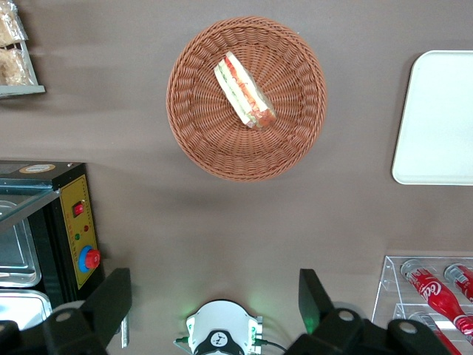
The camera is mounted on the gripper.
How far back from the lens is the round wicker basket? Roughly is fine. 58 centimeters
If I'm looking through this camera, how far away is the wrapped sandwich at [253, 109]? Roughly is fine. 46 centimeters
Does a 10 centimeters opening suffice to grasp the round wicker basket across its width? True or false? false
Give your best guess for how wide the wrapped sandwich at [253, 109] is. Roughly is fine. 5 centimeters
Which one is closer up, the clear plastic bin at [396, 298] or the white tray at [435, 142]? the white tray
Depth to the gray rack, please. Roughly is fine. 50 centimeters
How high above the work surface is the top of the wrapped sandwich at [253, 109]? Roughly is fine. 13 centimeters
